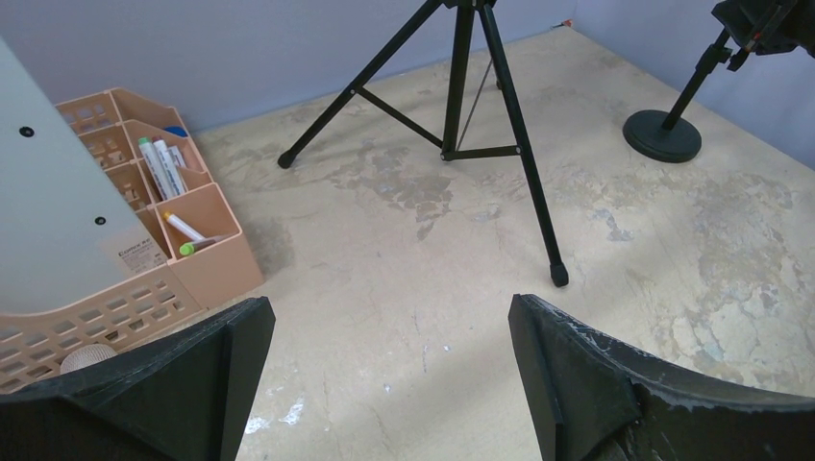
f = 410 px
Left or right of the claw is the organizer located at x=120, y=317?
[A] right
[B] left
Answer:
[B]
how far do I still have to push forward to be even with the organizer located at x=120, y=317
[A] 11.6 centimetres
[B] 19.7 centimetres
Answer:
[A]
